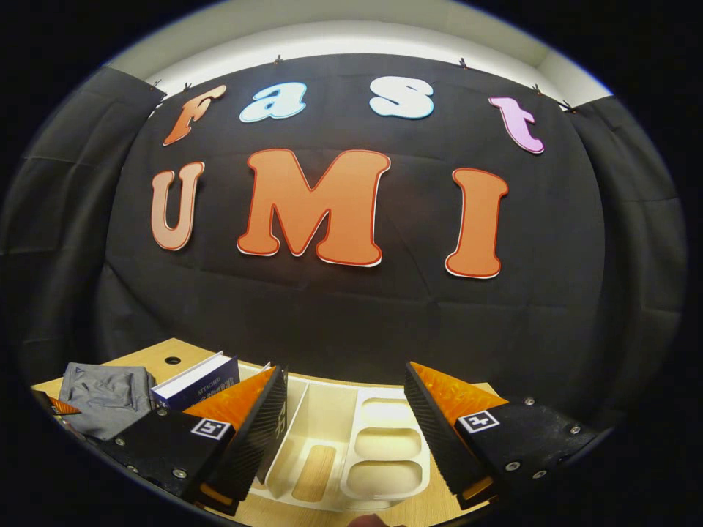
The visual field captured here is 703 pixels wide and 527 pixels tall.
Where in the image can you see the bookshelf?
[371, 454]

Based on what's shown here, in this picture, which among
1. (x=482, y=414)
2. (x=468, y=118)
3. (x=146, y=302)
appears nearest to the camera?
(x=482, y=414)

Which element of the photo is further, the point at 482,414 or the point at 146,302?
the point at 146,302

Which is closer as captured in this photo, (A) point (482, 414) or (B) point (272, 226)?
(A) point (482, 414)

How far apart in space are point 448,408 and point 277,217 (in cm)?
55.6

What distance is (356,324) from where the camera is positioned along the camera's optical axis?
1.862ft

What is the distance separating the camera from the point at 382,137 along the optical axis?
19.90 inches

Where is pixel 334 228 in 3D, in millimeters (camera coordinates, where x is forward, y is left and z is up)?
(529, 39, 90)

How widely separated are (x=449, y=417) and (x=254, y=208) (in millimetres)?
609

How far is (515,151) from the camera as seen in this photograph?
0.472 metres

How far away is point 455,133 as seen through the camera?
48.7cm

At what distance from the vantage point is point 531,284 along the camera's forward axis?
49.8cm

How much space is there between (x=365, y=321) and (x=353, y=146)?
0.495 m

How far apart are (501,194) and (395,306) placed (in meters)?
0.427

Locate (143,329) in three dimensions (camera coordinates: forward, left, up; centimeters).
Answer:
(66.9, 88.2, -31.5)

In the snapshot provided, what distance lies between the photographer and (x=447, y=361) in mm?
556

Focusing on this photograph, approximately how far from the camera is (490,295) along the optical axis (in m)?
0.515

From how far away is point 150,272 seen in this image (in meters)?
0.633

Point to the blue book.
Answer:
[195, 380]

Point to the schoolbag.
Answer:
[103, 391]
